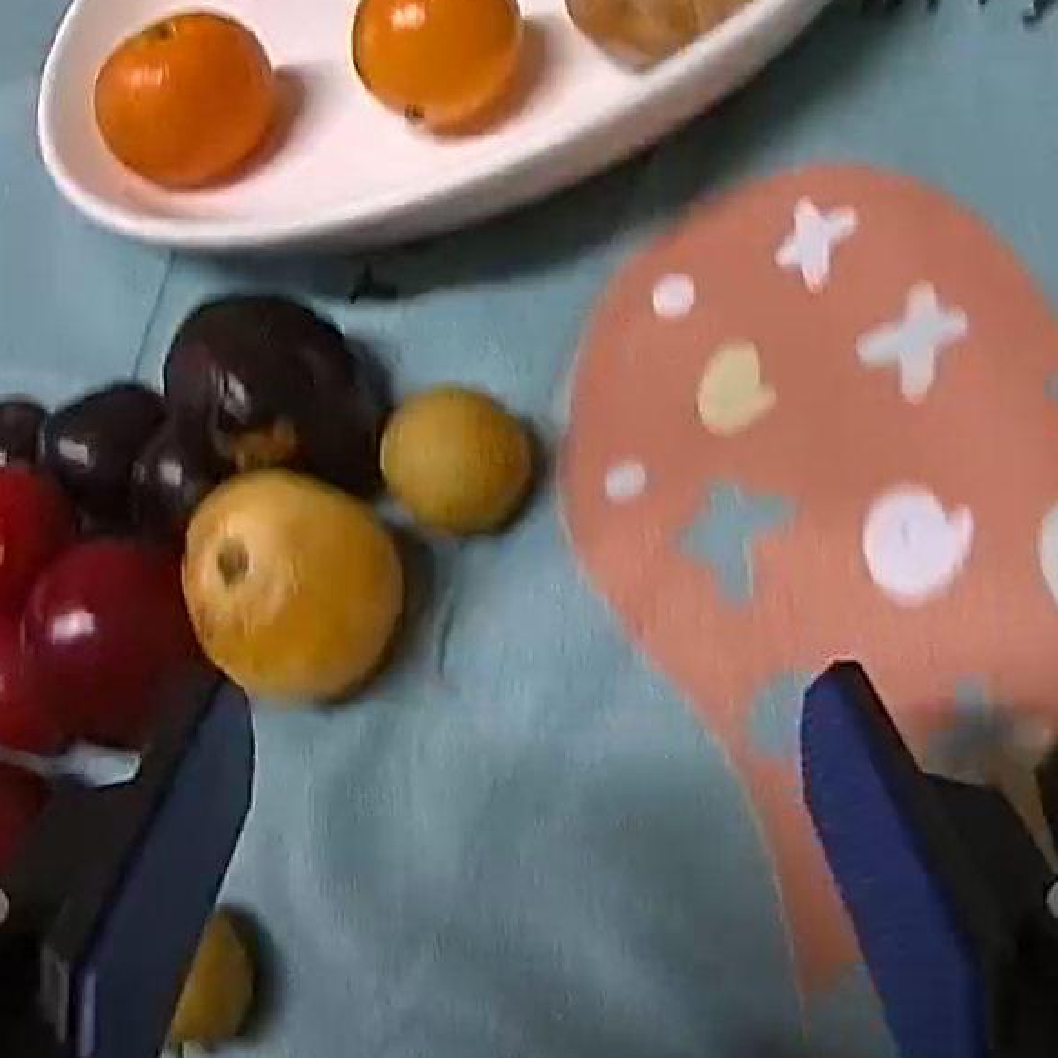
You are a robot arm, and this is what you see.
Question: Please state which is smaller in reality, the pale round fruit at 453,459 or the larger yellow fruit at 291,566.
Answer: the pale round fruit

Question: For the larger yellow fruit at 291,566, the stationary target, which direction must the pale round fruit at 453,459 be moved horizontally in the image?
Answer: left

